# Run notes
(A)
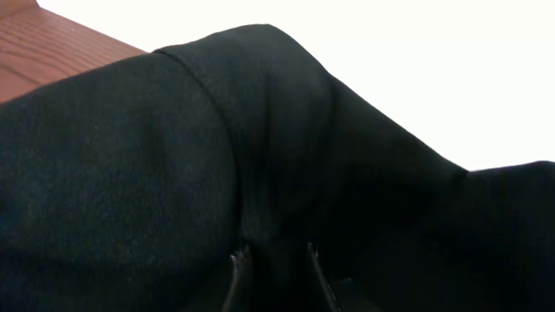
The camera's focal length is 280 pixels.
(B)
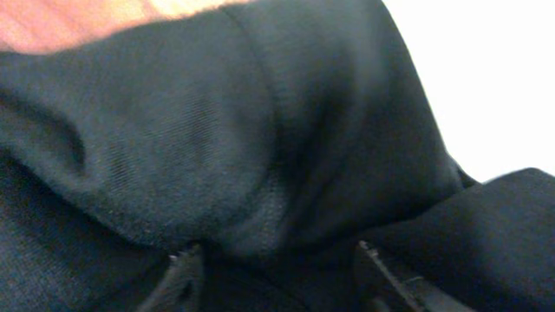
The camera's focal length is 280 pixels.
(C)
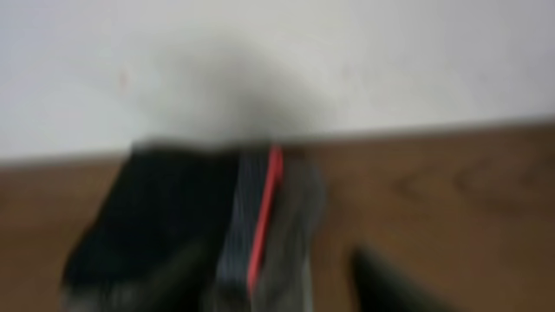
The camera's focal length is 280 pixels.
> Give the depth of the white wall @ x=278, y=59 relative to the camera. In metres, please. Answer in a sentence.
The white wall @ x=278, y=59 lies at roughly 0.331 metres from the camera.
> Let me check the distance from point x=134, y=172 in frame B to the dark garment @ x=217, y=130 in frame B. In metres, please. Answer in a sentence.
The distance from point x=134, y=172 in frame B to the dark garment @ x=217, y=130 in frame B is 0.027 metres.
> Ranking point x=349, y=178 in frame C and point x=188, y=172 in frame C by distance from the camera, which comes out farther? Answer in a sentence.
Looking at point x=349, y=178 in frame C and point x=188, y=172 in frame C, the one further back is point x=349, y=178 in frame C.
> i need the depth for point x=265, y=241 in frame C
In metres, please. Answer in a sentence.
The depth of point x=265, y=241 in frame C is 0.323 metres.
